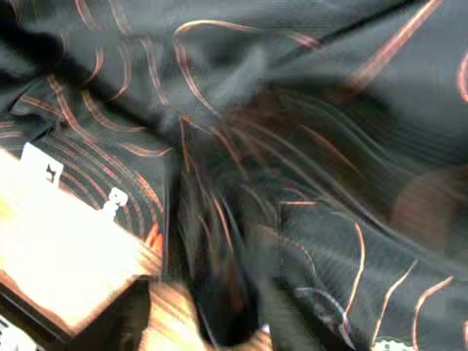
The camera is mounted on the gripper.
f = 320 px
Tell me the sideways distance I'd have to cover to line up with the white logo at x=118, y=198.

Roughly 48 millimetres left for the white logo at x=118, y=198.

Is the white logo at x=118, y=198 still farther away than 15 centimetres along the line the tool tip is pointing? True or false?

False

